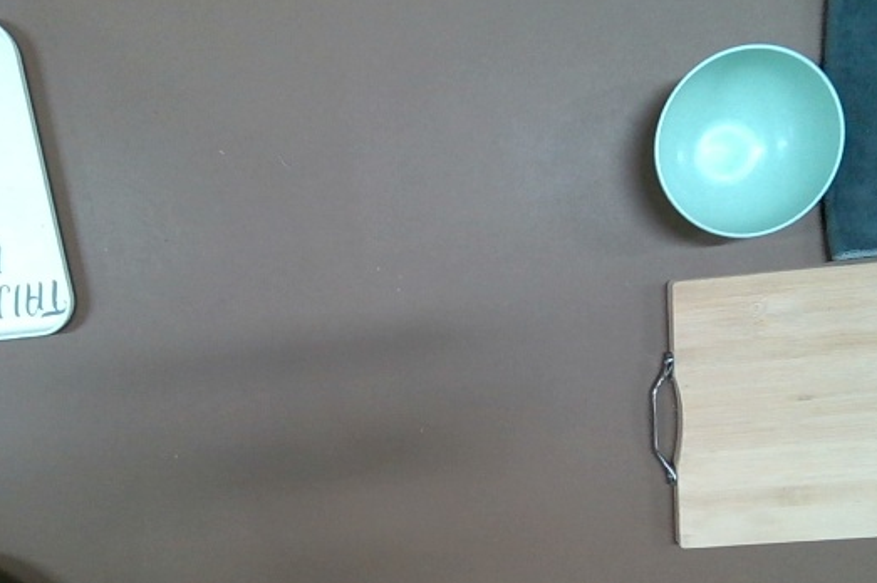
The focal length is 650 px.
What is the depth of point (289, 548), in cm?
61.1
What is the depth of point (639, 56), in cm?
50.6
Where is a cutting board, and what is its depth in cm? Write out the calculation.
Location: (824, 412)
Edge pixels: (821, 267), (836, 538)
Size in pixels = √((836 - 821)² + (538 - 267)²) = 271 px
True size ≈ 23.5 cm
Depth = focal length · true size / size in pixels = 650 · 23.5 / 271 = 56.4 cm
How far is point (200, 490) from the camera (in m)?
0.607
